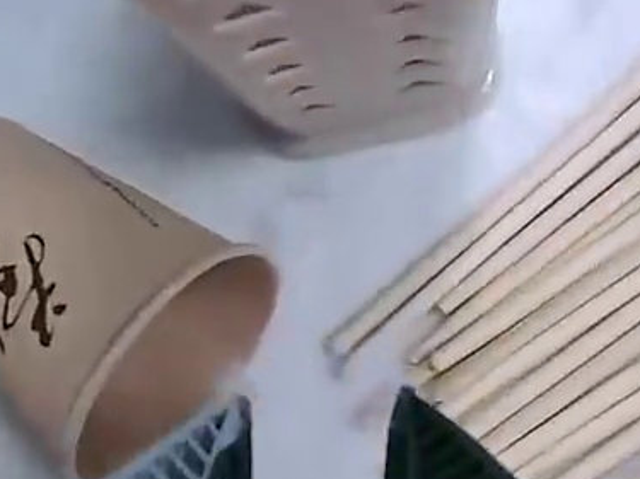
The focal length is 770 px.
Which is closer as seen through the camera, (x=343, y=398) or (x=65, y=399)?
(x=65, y=399)

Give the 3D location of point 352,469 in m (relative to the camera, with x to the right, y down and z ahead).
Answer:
(0.009, 0.066, 0.217)

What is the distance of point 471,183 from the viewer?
0.22 metres

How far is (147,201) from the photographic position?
18.7cm

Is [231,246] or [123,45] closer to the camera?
[231,246]

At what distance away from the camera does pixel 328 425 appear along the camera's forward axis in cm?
21.9

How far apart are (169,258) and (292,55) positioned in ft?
0.16

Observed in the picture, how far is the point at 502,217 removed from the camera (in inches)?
8.34

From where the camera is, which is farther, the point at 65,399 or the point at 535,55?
the point at 535,55

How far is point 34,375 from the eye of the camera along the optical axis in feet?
0.53

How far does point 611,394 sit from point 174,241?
0.12 m

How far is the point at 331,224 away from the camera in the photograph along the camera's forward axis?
22.6cm

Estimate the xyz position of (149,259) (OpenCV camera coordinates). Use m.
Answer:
(-0.036, 0.004, 0.164)

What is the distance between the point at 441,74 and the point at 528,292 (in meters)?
0.06

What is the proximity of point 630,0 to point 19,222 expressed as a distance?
0.17 meters

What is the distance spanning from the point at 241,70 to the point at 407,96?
2.28 inches

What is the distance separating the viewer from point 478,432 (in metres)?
0.20

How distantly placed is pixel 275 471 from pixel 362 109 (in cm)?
10.5

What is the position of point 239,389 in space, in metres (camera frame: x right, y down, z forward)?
(-0.024, 0.045, 0.225)

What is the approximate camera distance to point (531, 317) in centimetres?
20.6

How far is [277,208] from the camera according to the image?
9.01 inches
